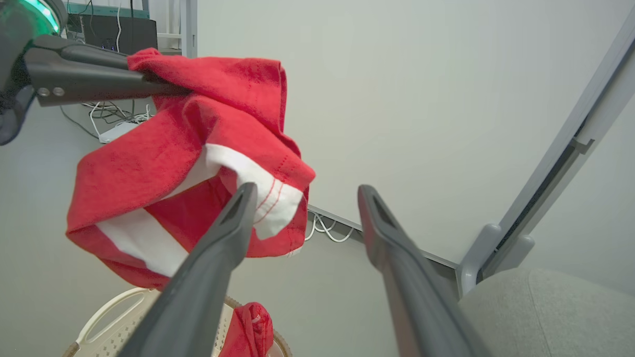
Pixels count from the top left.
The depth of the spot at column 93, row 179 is 128 millimetres.
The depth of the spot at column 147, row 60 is 129 millimetres.
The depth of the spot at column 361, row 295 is 686 millimetres.
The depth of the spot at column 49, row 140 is 1015 millimetres.
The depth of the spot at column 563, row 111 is 517 millimetres.
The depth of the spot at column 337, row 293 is 676 millimetres.
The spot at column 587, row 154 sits 529 millimetres from the camera.
